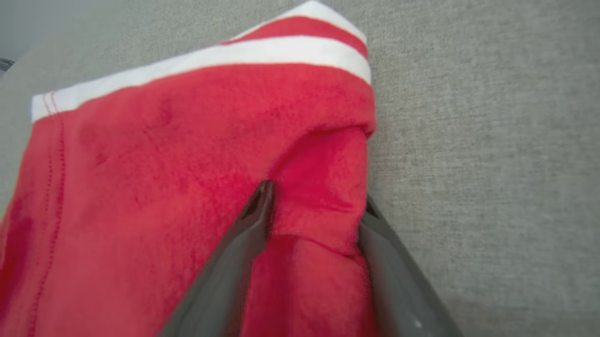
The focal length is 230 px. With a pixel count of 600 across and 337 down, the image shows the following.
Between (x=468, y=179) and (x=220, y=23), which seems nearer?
(x=468, y=179)

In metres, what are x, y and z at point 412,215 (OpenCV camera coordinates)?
(0.046, 0.020, 0.095)

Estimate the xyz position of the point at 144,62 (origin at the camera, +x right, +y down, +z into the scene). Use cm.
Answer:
(-12.1, -8.3, 17.7)

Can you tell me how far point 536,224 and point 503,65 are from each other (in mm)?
66

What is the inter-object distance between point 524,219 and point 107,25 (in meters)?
0.347

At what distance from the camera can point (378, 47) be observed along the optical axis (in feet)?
0.373

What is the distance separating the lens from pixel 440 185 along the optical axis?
0.094 meters

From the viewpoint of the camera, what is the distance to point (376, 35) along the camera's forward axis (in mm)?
115

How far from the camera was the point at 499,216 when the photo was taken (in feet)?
0.281

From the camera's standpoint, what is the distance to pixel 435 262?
3.52 inches

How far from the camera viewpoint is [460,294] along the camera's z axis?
0.085 meters

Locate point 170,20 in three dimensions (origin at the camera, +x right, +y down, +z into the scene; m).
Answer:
(-0.103, -0.118, 0.181)

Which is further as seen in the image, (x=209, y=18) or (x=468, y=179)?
(x=209, y=18)

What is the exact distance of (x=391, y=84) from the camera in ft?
0.354

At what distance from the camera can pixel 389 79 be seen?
4.28 inches

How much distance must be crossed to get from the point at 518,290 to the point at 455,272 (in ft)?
0.070

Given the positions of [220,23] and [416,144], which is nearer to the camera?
[416,144]

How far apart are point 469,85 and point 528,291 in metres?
0.082

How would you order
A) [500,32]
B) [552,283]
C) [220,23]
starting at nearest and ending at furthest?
1. [552,283]
2. [500,32]
3. [220,23]

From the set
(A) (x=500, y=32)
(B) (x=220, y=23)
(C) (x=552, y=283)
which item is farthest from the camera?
(B) (x=220, y=23)

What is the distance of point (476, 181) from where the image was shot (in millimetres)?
90

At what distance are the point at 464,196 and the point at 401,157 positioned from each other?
2.8 cm
